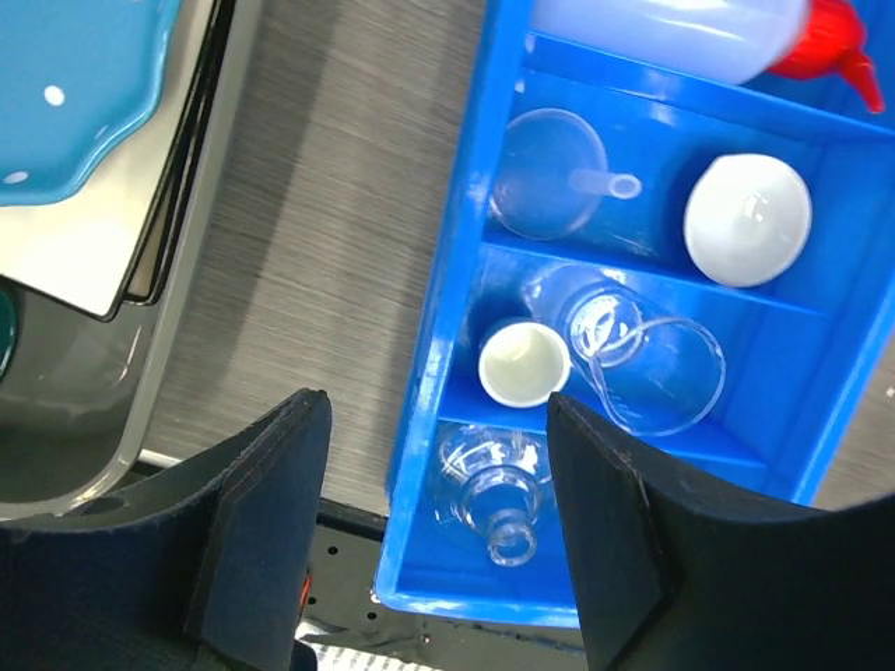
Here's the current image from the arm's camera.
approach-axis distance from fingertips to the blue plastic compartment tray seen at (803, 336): 90mm
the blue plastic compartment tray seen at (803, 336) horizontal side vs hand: right
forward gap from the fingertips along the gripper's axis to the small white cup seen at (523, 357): 85mm
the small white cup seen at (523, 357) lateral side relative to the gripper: right
